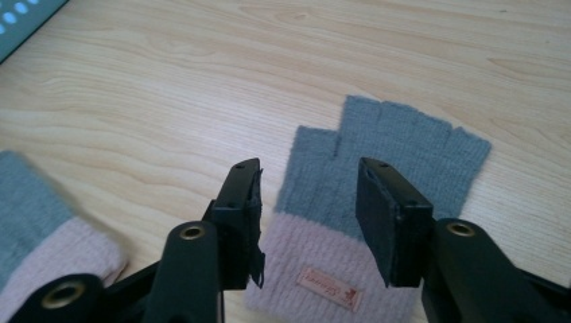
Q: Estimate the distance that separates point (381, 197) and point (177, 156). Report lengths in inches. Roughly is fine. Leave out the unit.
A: 7
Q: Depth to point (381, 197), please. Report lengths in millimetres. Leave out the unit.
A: 79
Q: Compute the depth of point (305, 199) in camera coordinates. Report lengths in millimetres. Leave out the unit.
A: 184
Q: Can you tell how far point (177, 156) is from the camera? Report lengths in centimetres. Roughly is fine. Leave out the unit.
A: 21
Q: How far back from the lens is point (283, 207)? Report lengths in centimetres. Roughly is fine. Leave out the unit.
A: 18
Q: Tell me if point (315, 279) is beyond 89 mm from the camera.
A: Yes.
